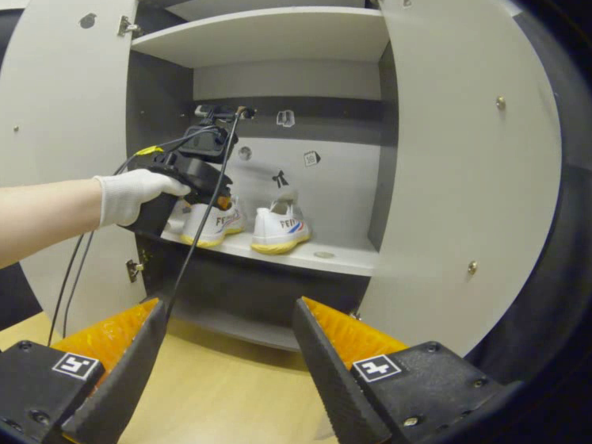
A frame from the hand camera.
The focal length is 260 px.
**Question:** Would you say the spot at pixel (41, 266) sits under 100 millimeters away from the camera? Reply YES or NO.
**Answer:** NO

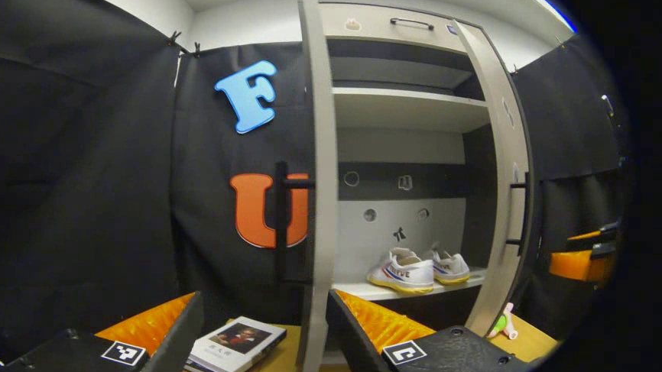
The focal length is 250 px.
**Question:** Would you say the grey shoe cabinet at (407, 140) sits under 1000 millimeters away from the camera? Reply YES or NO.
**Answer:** YES

